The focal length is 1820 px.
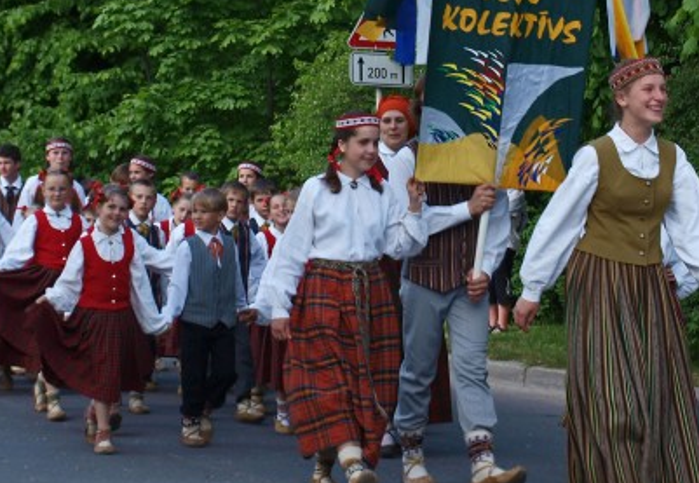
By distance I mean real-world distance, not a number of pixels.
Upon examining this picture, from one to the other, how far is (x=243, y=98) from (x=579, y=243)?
2059 cm

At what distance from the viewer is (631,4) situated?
9021 millimetres

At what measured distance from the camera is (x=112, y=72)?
29421mm

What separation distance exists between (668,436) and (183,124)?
2176 cm

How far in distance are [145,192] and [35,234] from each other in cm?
81

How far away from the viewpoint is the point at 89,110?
3014 centimetres

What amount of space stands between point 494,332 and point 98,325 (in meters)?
6.89

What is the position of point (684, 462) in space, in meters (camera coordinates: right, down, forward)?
(1.29, 0.85, 7.08)

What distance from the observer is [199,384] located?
10.9 meters

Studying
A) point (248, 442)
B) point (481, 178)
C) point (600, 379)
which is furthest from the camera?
point (248, 442)

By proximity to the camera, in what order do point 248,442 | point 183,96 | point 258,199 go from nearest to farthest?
point 248,442, point 258,199, point 183,96

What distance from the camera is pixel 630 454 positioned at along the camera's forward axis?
7.06 m

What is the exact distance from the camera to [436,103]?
863 centimetres

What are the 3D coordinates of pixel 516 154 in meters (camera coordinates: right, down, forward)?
(0.81, -0.42, 8.77)

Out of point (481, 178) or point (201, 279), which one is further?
point (201, 279)

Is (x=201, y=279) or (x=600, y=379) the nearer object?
(x=600, y=379)

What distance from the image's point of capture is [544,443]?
10.7 metres

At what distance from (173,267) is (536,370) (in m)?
3.99

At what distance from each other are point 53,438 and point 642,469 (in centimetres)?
493

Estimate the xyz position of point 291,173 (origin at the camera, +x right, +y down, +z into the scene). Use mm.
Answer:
(-833, -984, 26270)

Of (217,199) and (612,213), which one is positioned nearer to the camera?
(612,213)

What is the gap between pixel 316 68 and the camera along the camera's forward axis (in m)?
22.3

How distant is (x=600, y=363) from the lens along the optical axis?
7160 mm
